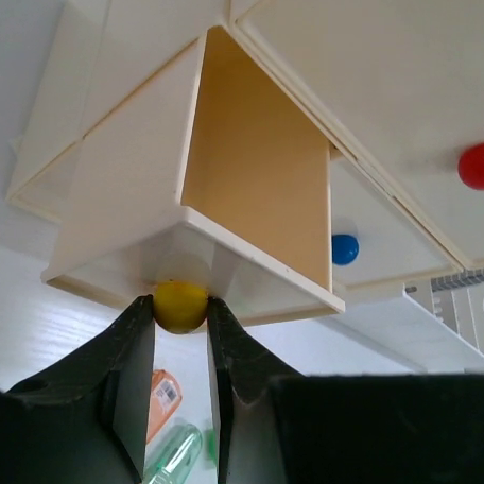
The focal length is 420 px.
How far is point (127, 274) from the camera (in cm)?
14.0
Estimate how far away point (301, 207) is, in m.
0.167
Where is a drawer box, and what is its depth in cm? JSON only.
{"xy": [200, 186], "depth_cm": 21.0}
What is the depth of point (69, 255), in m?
0.146
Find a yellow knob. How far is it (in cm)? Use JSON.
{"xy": [182, 301], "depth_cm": 14.1}
